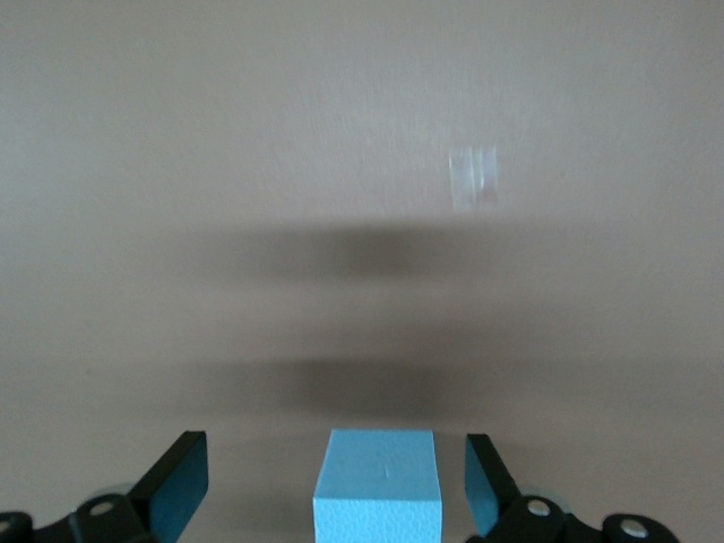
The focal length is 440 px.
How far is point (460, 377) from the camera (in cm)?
24.6
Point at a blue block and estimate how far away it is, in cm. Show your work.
Pixel: (377, 483)
Endpoints: (316, 485), (439, 485)
Apparent size = 439 - 316 = 123 px
Physical size ≈ 5.3 cm
Depth = focal length × physical size / apparent size = 440 × 5.3 / 123 = 19.0 cm
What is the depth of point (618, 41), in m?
0.202
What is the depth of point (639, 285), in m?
0.227
